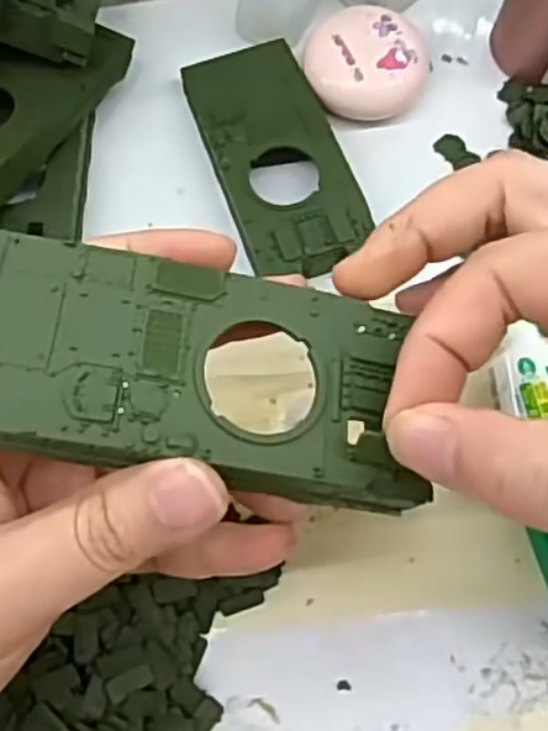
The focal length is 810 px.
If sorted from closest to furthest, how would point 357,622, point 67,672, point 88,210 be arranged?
point 67,672
point 357,622
point 88,210

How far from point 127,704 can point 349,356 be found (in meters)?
0.135

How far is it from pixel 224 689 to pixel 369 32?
0.787 feet

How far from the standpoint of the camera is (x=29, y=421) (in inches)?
6.33

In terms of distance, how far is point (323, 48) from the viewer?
306 mm

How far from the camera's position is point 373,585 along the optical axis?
0.274 m

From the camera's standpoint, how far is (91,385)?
0.165m

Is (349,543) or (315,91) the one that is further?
(315,91)

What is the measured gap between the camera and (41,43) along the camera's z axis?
276 millimetres

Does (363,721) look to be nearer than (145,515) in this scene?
No

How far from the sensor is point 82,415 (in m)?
0.163

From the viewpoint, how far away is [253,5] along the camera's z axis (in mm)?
304

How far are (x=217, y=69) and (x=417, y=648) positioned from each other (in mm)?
224

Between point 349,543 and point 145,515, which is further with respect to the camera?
point 349,543

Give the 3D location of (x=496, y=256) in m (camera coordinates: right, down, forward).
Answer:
(0.046, -0.023, 0.170)

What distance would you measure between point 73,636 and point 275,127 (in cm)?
18.9

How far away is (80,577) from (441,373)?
0.085 meters

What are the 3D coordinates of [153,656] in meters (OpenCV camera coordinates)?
(-0.036, 0.086, 0.250)

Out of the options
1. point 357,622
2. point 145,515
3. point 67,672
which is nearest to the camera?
point 145,515

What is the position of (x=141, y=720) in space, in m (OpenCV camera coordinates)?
(-0.040, 0.105, 0.251)

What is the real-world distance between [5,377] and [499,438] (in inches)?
3.87

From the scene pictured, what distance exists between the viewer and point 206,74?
1.032ft

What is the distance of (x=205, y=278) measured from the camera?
7.08 inches
